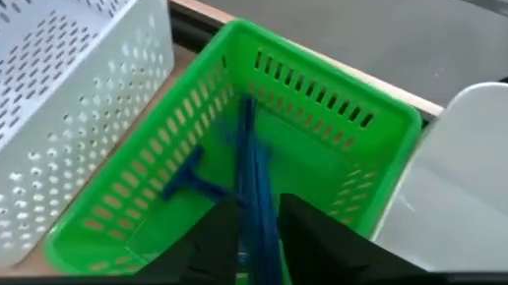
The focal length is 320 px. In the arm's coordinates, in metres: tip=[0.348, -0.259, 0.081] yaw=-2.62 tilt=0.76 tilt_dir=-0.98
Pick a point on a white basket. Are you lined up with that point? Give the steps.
White basket: at (43, 60)
Going straight down, the gripper lands at: (259, 237)
Gap right in the picture ~ -0.153 m
Gap up in the picture ~ 0.125 m
Picture right, in the arm's axes = (cos(yaw), sin(yaw)) = (cos(-2.62), sin(-2.62)) = (-0.867, -0.498)
Picture up, in the arm's axes = (-sin(yaw), cos(yaw)) = (0.498, -0.867)
Move = gap right * picture right + gap up * picture up = -0.153 * (-0.867, -0.498) + 0.125 * (0.498, -0.867) = (0.195, -0.032) m
Target = tip + move = (0.348, -0.259) + (0.195, -0.032) = (0.543, -0.291) m
Length of the move = sqrt(0.195**2 + (-0.032)**2) = 0.198 m
Lined up (within 0.02 m)? 0.198 >= 0.02, so no
